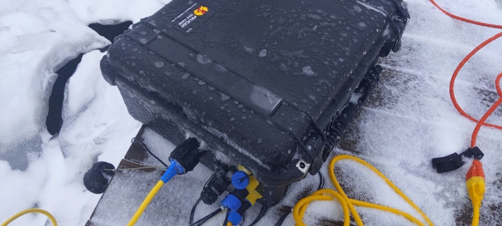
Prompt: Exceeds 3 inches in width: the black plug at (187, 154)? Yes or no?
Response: No

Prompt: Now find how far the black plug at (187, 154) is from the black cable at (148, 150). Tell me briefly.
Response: ~6.9 inches

